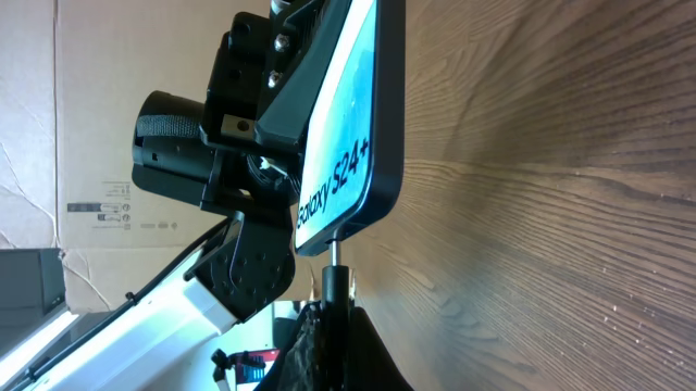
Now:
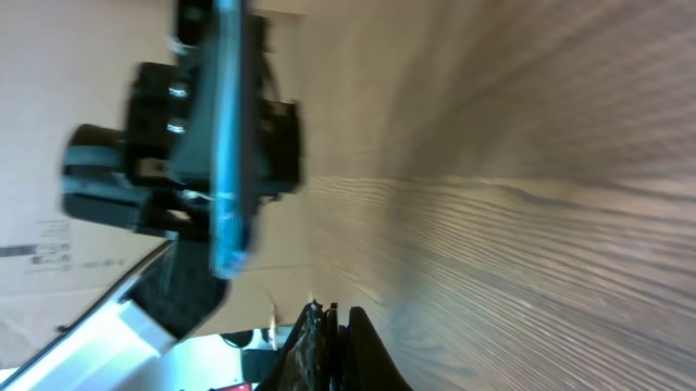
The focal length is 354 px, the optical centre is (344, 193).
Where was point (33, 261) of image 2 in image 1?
[98, 217]
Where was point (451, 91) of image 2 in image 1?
[542, 72]
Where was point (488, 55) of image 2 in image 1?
[596, 32]
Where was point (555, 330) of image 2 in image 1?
[650, 339]
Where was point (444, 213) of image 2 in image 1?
[518, 202]
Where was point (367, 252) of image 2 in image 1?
[419, 236]
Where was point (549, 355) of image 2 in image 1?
[639, 364]
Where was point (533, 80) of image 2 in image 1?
[656, 61]
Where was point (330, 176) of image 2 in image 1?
hidden
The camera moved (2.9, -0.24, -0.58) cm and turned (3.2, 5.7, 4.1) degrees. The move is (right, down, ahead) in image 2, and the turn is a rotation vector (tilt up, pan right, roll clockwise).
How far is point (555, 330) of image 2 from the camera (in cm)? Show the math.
In image 1: (650, 339)
Lens distortion: small
Corrected for the turn = (650, 339) rotated by (-3.2, -5.7, -4.1) degrees = (608, 330)
Parallax in x = 608 - 555 = 53 px
Pixels from centre = 608 - 344 = 264 px
Depth = (focal length * move right - pixels from centre * move ahead) / parallax = (354 * 2.9 - 264 * (-0.58)) / 53 = (1026.6 - (-153.12)) / 53 = 1179.72 / 53 = 22.3 cm
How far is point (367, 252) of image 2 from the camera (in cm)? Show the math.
In image 1: (419, 236)
Lens distortion: small
Corrected for the turn = (419, 236) rotated by (-3.2, -5.7, -4.1) degrees = (387, 251)
Parallax in x = 387 - 367 = 20 px
Pixels from centre = 387 - 344 = 43 px
Depth = (focal length * move right - pixels from centre * move ahead) / parallax = (354 * 2.9 - 43 * (-0.58)) / 20 = (1026.6 - (-24.94)) / 20 = 1051.54 / 20 = 52.6 cm
